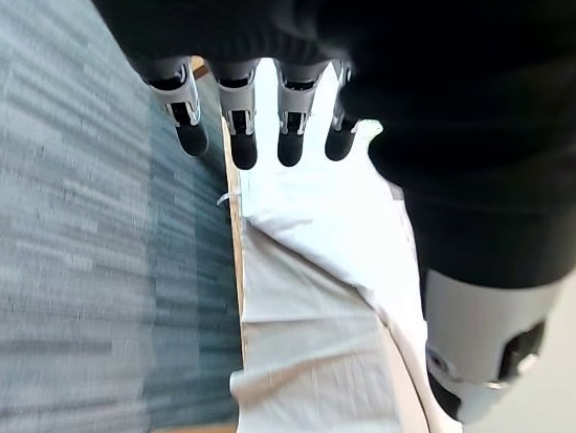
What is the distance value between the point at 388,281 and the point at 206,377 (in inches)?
23.84

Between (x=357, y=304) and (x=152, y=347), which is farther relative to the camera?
(x=152, y=347)

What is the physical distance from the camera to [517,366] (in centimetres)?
8.4

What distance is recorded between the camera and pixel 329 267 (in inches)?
25.79

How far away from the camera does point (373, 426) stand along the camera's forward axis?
543 millimetres

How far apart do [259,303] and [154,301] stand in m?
0.32

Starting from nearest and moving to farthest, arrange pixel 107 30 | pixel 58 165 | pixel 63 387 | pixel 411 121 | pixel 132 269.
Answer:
1. pixel 411 121
2. pixel 63 387
3. pixel 58 165
4. pixel 132 269
5. pixel 107 30

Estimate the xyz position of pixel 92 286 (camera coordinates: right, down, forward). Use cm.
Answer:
(-42.1, 15.2, 70.4)

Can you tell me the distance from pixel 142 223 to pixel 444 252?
3.015ft

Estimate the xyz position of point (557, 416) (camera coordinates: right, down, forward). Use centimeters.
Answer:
(106.8, 79.4, 125.4)

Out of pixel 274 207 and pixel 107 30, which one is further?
pixel 107 30

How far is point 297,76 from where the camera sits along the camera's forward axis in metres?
0.13

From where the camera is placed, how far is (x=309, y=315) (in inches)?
25.50

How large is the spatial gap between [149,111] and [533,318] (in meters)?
1.16

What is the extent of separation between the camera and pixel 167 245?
941 millimetres

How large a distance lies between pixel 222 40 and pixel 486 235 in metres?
0.07

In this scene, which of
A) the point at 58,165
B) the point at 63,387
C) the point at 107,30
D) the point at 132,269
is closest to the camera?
the point at 63,387

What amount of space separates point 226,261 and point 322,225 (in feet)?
1.98

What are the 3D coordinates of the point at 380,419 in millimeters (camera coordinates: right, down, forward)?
(158, 348, 546)

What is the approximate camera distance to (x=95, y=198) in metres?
0.78

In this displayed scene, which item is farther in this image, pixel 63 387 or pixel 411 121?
pixel 63 387

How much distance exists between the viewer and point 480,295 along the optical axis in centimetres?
7.5

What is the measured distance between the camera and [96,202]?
2.565ft
